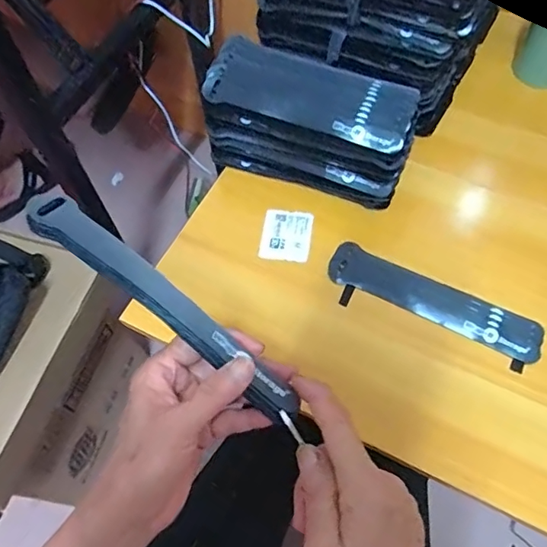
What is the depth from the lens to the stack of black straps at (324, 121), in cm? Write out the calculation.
Edges: (201, 90), (408, 153)
Actual size parallel to the image plane ≈ 22.6 cm
Apparent size = √((408 - 201)² + (153 - 90)²) = 216 px
Focal length ≈ 500 px
Depth = focal length · actual size / apparent size = 500 · 22.6 / 216 = 52.3 cm
